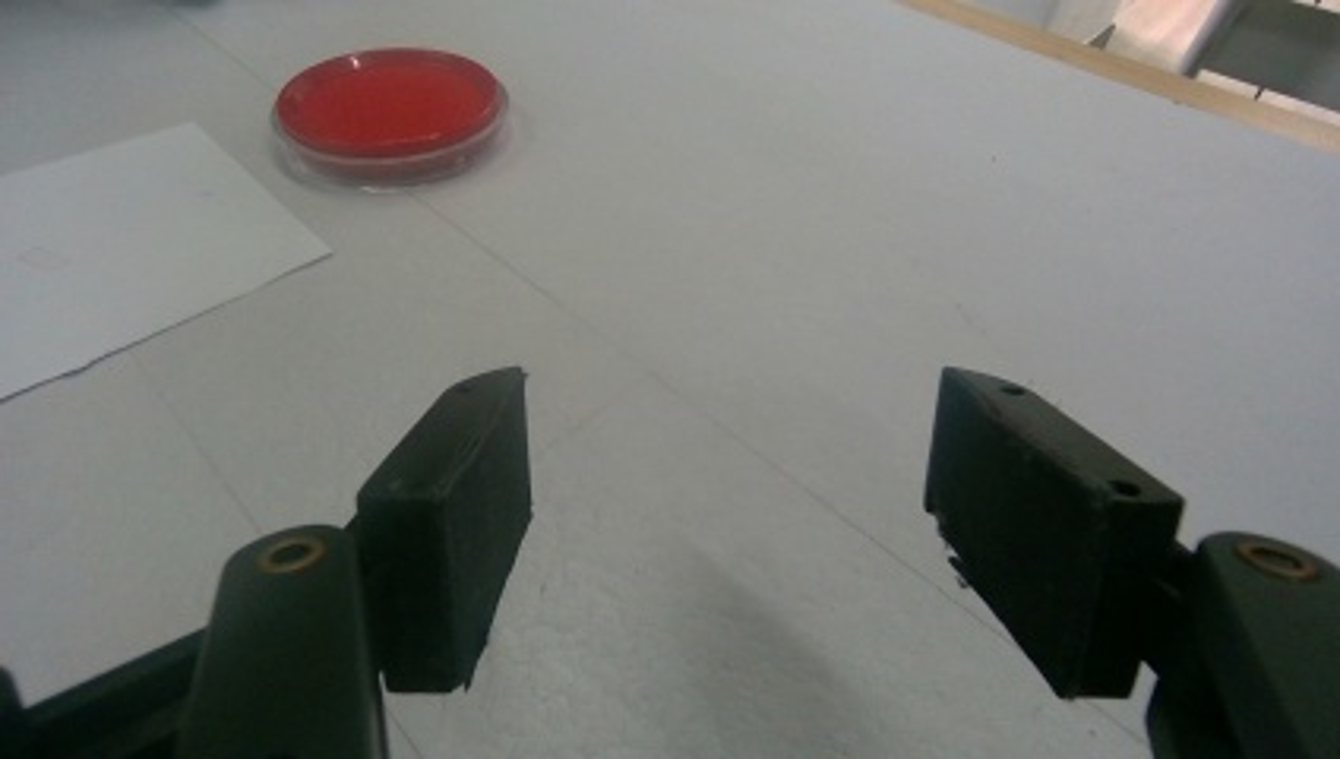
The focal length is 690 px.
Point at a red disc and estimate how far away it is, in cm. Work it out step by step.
Location: (377, 102)
Endpoints: (276, 102), (504, 102)
Apparent span = 504 - 276 = 228 px
Real span ~ 7.7 cm
Distance from the camera = focal length * real span / apparent span = 690 * 7.7 / 228 = 23.3 cm
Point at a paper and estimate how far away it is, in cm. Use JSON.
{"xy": [146, 232], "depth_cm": 20.6}
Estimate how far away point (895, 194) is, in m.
0.24
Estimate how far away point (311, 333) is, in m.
0.18
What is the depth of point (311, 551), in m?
0.07
